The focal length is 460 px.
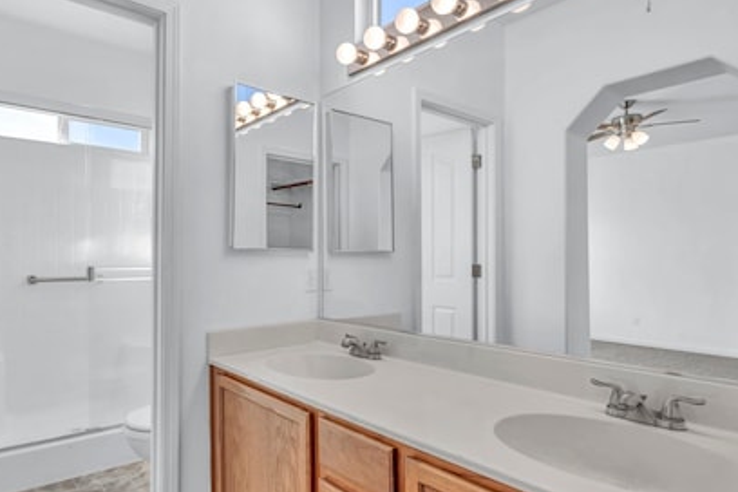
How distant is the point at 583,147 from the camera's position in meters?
1.42

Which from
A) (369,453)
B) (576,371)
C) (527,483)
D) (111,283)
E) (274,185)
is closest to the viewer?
(527,483)

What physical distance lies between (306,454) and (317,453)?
4 cm

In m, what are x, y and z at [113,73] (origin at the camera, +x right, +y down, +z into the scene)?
(-1.61, -1.08, 2.72)

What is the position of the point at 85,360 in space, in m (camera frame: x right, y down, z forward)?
(-1.69, 0.68, 2.52)

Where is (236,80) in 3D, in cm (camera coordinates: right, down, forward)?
(-55, -67, 184)

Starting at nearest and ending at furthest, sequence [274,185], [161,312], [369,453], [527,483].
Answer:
1. [527,483]
2. [369,453]
3. [161,312]
4. [274,185]

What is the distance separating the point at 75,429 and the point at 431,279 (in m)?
2.22

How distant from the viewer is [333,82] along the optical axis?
2.14m

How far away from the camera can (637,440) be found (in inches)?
44.3

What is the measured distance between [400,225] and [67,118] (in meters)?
2.12

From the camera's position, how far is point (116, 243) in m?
2.68

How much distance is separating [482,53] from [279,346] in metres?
1.35

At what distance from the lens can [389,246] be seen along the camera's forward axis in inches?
77.2

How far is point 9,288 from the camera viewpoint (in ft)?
7.45

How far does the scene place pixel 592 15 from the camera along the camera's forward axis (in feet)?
4.57

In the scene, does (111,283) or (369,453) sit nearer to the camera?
(369,453)

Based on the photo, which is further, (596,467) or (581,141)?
(581,141)

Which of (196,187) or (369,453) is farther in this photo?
(196,187)

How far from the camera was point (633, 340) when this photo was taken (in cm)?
130

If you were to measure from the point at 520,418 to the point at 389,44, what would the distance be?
1.47 m

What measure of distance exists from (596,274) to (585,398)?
34 centimetres

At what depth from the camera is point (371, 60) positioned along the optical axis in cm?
199
